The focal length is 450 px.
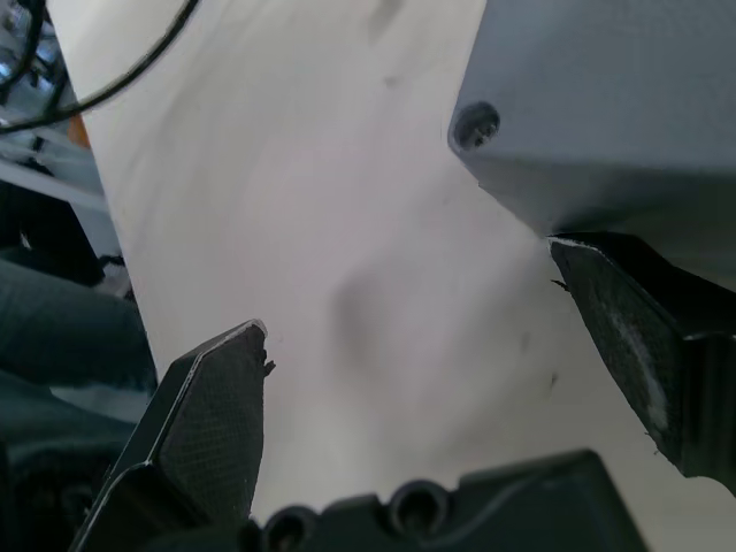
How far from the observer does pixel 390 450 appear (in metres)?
0.106

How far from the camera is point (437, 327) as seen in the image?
11.3 cm

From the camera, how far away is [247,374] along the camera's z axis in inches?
3.81

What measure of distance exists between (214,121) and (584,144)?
6.23 inches

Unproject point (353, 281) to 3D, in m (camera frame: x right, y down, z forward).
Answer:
(-0.004, 0.002, 0.128)

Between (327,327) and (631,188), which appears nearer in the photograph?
(631,188)

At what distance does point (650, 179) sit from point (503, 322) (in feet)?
0.172

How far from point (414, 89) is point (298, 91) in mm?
47

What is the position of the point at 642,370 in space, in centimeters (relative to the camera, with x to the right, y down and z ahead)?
(4.3, 1.5, 7.0)

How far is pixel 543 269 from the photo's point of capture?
10.7 cm

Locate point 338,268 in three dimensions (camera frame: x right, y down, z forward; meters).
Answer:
(-0.009, -0.001, 0.132)

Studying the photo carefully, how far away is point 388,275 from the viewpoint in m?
0.124

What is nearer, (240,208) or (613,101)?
(613,101)

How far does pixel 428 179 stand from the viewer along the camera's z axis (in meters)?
0.130

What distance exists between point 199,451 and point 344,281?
67 mm

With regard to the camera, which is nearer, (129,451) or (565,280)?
(129,451)

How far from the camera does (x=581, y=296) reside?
0.289ft

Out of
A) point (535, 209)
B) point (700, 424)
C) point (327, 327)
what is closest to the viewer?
point (700, 424)

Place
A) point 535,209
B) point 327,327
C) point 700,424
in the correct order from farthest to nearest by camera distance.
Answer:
point 327,327
point 535,209
point 700,424

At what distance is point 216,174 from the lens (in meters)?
0.171

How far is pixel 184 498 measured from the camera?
0.065m

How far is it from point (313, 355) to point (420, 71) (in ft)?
0.314
